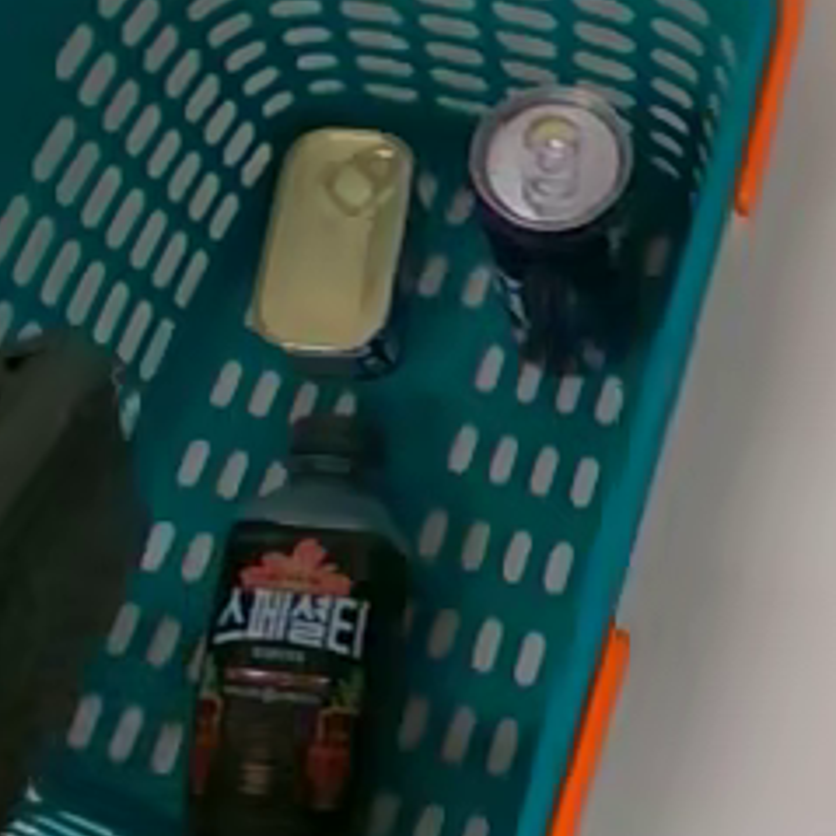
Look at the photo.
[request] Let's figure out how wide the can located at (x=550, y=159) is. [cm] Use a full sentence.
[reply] The can located at (x=550, y=159) is roughly 4.8 cm across.
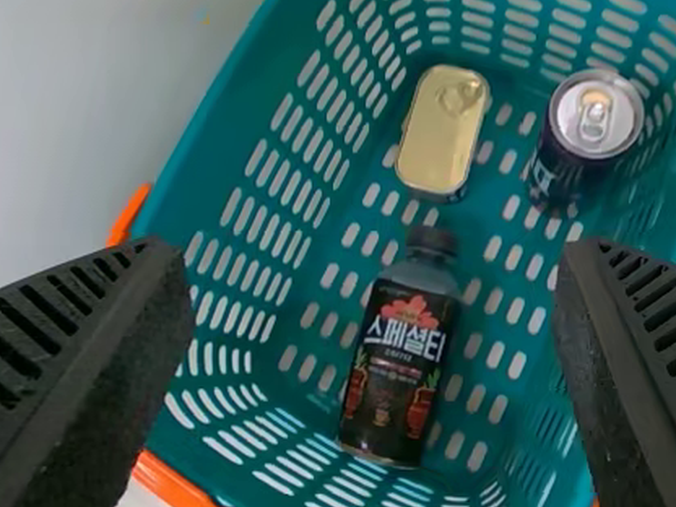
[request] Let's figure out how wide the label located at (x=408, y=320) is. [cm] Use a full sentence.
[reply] The label located at (x=408, y=320) is roughly 5.8 cm across.
